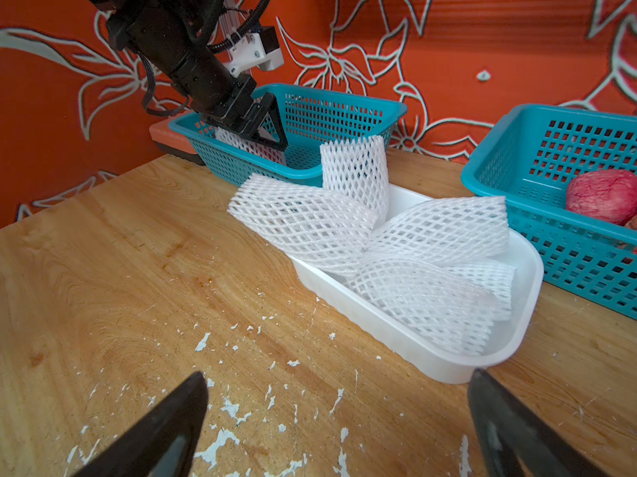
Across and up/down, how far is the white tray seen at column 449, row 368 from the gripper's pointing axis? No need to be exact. 0.08 m to the right; 0.09 m down
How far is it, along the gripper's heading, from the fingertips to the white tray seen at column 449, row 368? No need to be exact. Approximately 0.07 m
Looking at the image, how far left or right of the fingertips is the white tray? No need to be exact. 0.08 m to the right
